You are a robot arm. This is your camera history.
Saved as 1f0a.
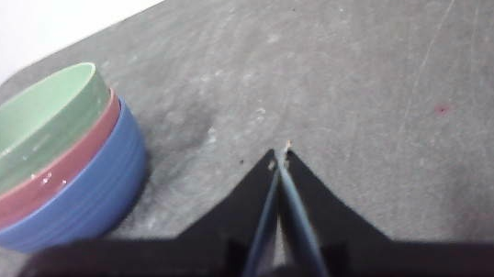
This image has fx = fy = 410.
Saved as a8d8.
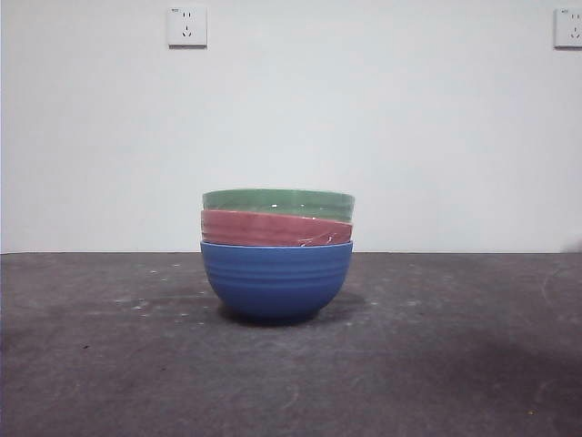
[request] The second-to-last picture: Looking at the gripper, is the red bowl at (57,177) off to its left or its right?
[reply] left
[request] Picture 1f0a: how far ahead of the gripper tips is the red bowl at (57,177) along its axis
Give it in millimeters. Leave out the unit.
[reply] 127
